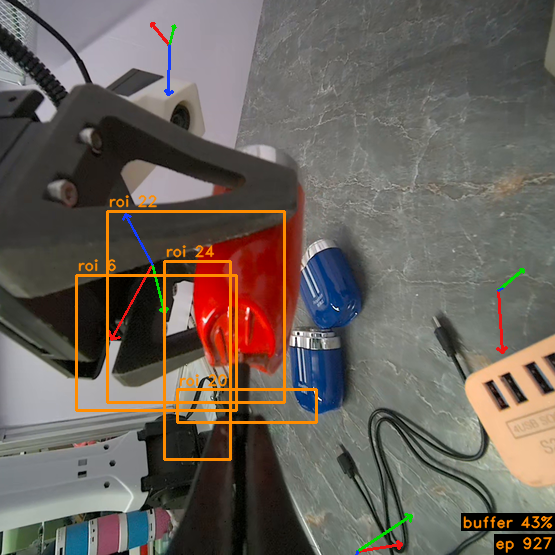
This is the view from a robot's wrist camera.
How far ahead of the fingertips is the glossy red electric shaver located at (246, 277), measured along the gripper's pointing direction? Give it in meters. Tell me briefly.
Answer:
Estimated 0.021m.
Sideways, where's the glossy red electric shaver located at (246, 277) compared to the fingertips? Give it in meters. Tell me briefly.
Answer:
0.003m right.
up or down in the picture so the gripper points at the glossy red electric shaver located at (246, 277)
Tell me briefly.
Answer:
Go up to aim at the glossy red electric shaver located at (246, 277).
